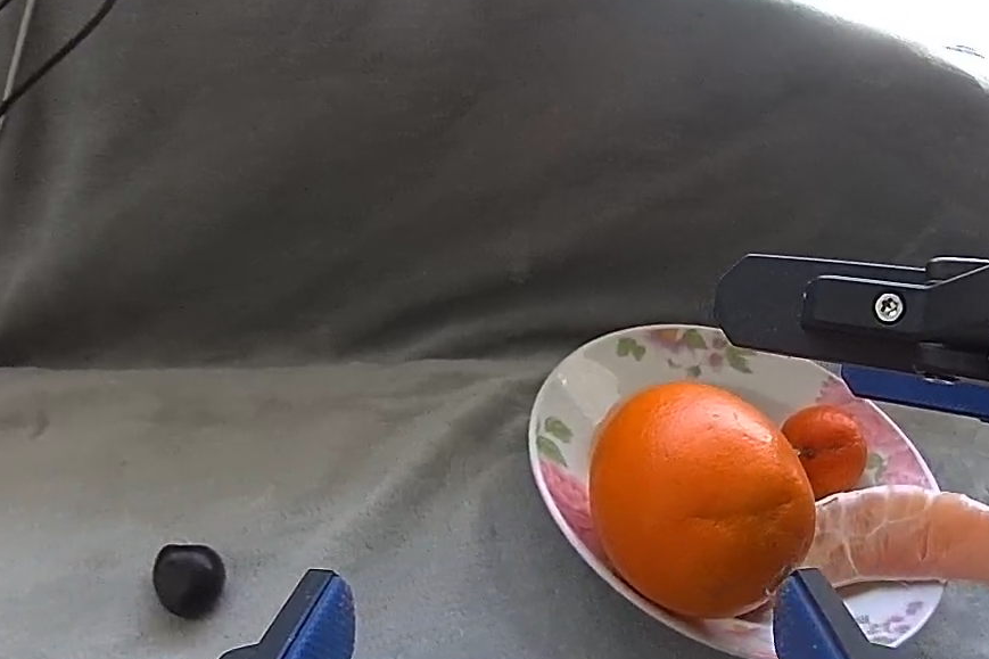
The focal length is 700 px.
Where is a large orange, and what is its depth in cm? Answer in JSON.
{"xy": [701, 499], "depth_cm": 18.2}
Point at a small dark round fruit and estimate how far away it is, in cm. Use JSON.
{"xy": [189, 575], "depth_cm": 19.0}
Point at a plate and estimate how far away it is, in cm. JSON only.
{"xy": [619, 364], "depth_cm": 30.8}
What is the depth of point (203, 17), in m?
0.219
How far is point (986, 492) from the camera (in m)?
0.334
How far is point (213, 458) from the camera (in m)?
0.246
